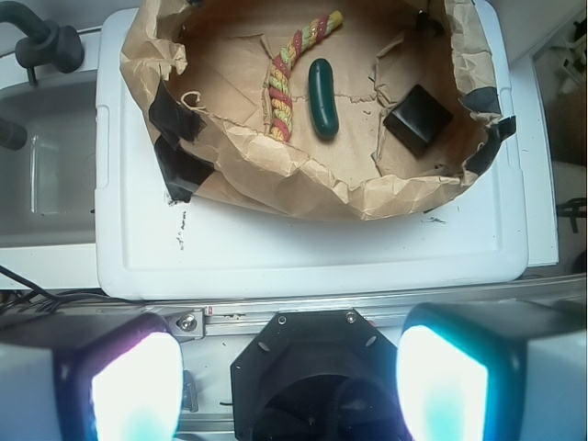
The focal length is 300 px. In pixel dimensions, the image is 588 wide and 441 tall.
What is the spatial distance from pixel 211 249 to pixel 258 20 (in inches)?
8.74

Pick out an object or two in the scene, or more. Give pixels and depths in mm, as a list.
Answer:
- white lid (321, 249): 275 mm

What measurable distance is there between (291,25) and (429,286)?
0.909 feet

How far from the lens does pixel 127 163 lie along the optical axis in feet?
0.926

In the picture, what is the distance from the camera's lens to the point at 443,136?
0.256 metres

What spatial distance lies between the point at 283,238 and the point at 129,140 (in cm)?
17.4

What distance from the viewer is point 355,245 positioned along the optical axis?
0.275 meters

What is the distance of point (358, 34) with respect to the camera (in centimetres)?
27.9

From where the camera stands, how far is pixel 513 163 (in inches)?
10.96

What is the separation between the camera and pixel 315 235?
0.276 m

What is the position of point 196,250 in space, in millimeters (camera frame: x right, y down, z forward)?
(-76, 23, 277)

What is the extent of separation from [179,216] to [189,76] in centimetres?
13.2

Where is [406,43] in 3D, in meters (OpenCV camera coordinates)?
(0.120, -0.171, 0.274)

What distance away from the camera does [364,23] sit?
0.911 ft

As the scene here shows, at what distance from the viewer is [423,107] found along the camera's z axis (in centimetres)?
25.4
